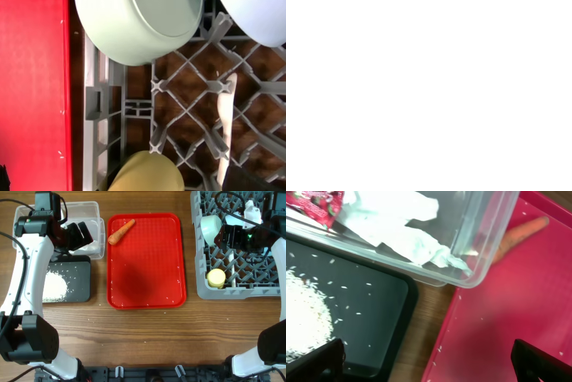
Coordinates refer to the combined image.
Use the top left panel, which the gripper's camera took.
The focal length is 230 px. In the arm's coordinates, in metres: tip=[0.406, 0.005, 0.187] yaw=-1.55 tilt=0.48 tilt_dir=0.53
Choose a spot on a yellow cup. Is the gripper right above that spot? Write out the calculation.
Yellow cup: at (142, 188)
Spot straight below the gripper: (152, 119)
Gap right in the image ≈ -0.002 m
Gap up in the image ≈ -0.050 m
Image right, in the arm's axes = (cos(yaw), sin(yaw)) = (cos(-1.55), sin(-1.55)) = (0.021, -1.000)
Image up, in the arm's axes = (-sin(yaw), cos(yaw)) = (1.000, 0.021)
Move = gap right × image right + gap up × image up = -0.002 × (0.021, -1.000) + (-0.050) × (1.000, 0.021) = (-0.050, 0.001) m
Goal = tip + move = (0.406, 0.005) + (-0.050, 0.001) = (0.356, 0.006) m
Length of the move = √((-0.050)² + 0.001²) = 0.050 m
Lined up (within 0.02 m)? 0.050 ≥ 0.02, so no
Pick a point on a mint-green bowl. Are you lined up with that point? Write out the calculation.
Mint-green bowl: at (137, 10)
Spot straight below the gripper: (152, 119)
Gap right in the image ≈ -0.002 m
Gap up in the image ≈ 0.090 m
Image right, in the arm's axes = (cos(yaw), sin(yaw)) = (cos(-1.55), sin(-1.55)) = (0.021, -1.000)
Image up, in the arm's axes = (-sin(yaw), cos(yaw)) = (1.000, 0.021)
Move = gap right × image right + gap up × image up = -0.002 × (0.021, -1.000) + 0.090 × (1.000, 0.021) = (0.090, 0.004) m
Goal = tip + move = (0.406, 0.005) + (0.090, 0.004) = (0.496, 0.009) m
Length of the move = √(0.090² + 0.004²) = 0.090 m
Lined up (within 0.02 m)? 0.090 ≥ 0.02, so no
